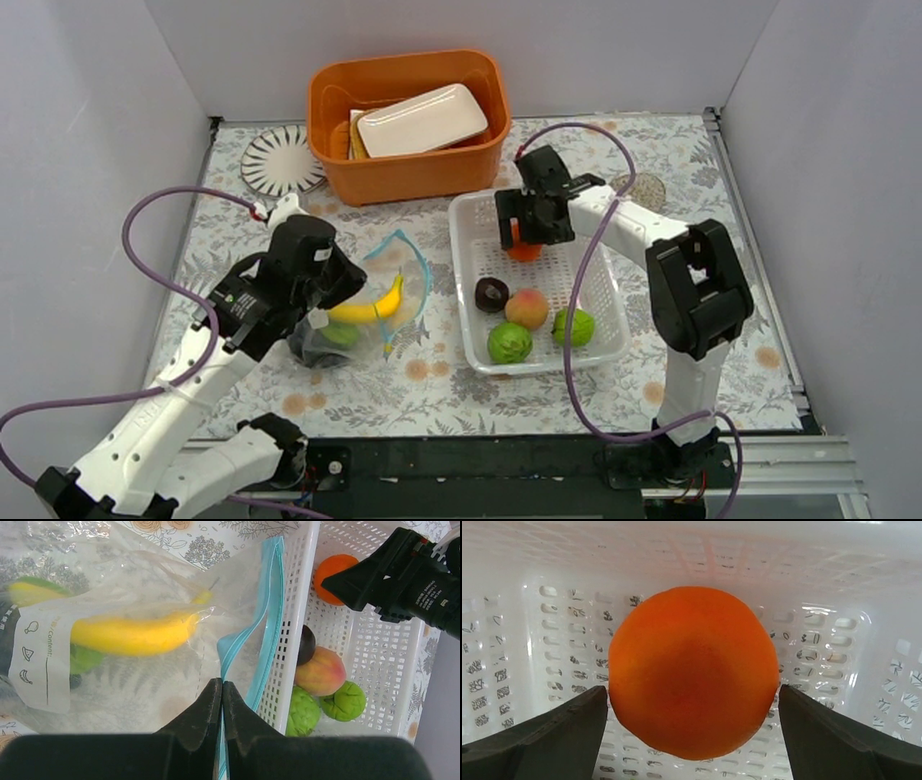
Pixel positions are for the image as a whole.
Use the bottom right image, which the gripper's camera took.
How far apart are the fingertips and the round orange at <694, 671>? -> Looks like 2.6 centimetres.
